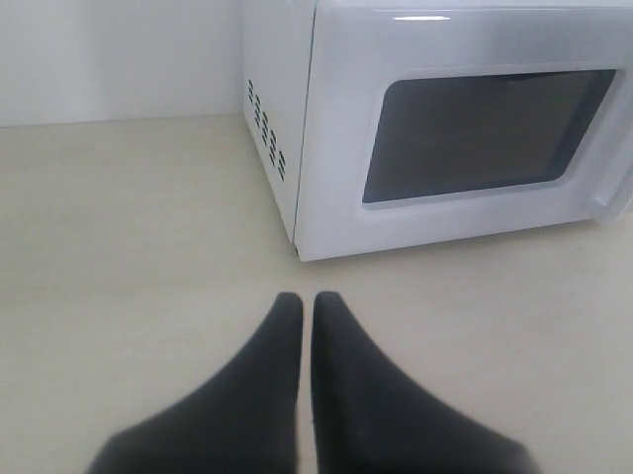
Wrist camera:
> In this picture, how far from the camera is the table at 119,217? Report lengths in cm.
About 50.8 centimetres from the camera.
> Depth of the spot at pixel 576,396 from the viewer? Report lengths in cm.
39.2 centimetres, roughly.
> Distance of the spot at pixel 236,308 from the lens? Report lengths in cm.
Its depth is about 42.7 centimetres.
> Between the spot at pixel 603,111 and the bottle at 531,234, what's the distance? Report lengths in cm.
I can't spot any bottle.
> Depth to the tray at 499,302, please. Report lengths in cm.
I can't find the tray in this picture.
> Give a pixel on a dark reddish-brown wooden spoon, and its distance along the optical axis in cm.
This photo doesn't show any dark reddish-brown wooden spoon.
